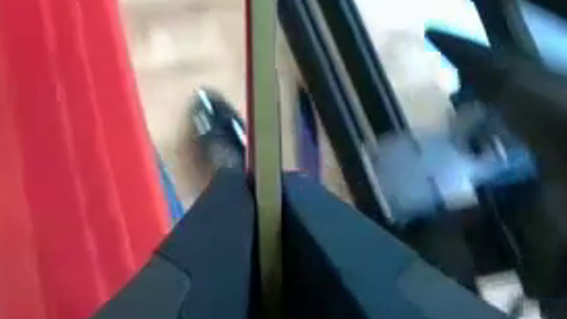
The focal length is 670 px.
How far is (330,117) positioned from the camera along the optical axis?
0.498 meters

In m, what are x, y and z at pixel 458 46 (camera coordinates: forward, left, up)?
(0.252, -0.062, 0.042)

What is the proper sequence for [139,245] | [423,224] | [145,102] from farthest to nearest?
[423,224]
[145,102]
[139,245]

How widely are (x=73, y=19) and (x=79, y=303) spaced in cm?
12.5

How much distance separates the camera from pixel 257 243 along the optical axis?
88 millimetres

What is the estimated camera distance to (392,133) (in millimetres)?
527

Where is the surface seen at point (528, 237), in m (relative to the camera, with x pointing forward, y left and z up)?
(0.427, -0.141, -0.044)

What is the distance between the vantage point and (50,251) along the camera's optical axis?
30.2 centimetres

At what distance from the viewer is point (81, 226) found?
0.941ft

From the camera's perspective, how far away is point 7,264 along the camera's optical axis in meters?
0.305

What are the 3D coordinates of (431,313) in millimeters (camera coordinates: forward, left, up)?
(66, -13, -14)

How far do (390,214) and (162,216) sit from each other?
10.10 inches

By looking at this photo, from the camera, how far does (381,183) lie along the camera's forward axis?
49.4cm

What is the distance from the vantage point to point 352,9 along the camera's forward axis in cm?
54.1

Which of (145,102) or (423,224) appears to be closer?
(145,102)

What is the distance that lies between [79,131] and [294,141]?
0.211m

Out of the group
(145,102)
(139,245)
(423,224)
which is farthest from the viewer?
(423,224)

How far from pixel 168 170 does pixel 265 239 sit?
0.313 m

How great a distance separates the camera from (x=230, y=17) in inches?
18.48

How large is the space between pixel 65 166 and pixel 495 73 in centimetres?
18.2

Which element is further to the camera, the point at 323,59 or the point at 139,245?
the point at 323,59

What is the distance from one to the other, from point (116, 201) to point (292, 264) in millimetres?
204

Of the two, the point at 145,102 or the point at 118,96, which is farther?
the point at 145,102
